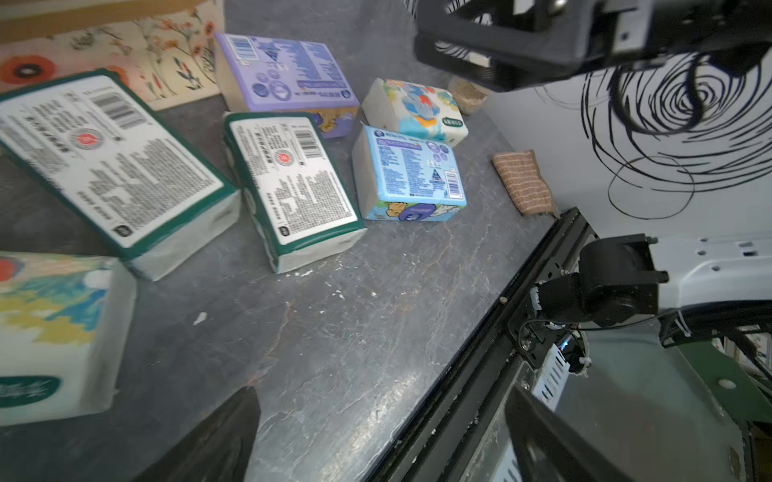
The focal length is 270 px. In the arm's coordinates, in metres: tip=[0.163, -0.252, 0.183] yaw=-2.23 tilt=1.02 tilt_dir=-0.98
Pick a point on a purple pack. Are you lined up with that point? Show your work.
Purple pack: pixel (274, 74)
Going straight down, the gripper lands at: (291, 393)
Offset right in the image ≈ -0.069 m
Offset up in the image ≈ 0.285 m
Image right, in the arm's axes = (cos(yaw), sin(yaw)) = (cos(-2.23), sin(-2.23)) = (-0.612, -0.790)
Image up, in the arm's axes = (-sin(yaw), cos(yaw)) = (0.790, -0.612)
Move = offset right × image right + offset up × image up = -0.069 × (-0.612, -0.790) + 0.285 × (0.790, -0.612) = (0.267, -0.120) m
Target = tip + move = (0.163, -0.252) + (0.267, -0.120) = (0.430, -0.372) m
Distance to move = √(0.267² + (-0.120)²) = 0.293 m
Lined up (within 0.02 m)? 0.293 ≥ 0.02, so no
